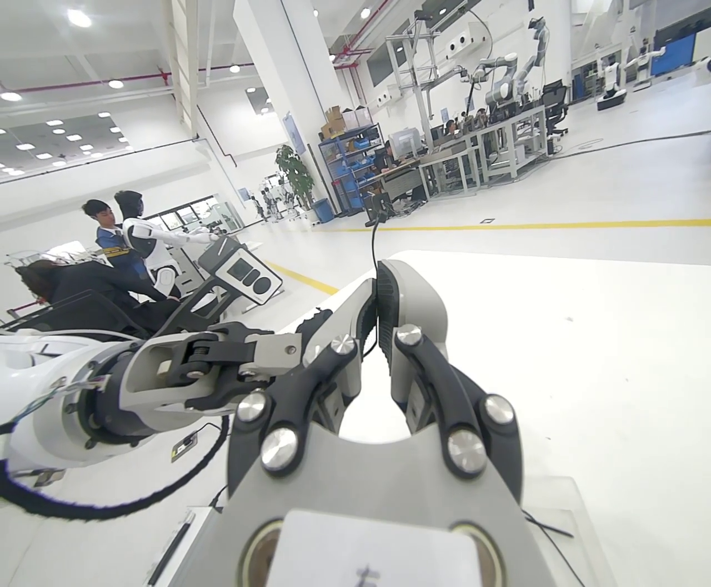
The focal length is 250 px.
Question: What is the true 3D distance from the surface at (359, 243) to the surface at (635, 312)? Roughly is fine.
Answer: Somewhere around 11 ft.

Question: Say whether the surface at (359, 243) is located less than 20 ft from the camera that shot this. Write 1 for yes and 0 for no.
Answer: 1

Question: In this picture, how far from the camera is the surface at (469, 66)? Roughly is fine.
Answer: Depth: 16 ft.

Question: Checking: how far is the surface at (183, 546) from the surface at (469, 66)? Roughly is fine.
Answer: Just about 23 ft.

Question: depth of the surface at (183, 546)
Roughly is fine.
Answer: It's about 3 ft away.

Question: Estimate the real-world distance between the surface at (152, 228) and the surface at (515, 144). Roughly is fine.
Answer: ~15 ft

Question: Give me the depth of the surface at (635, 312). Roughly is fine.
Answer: Looks like 1 ft.

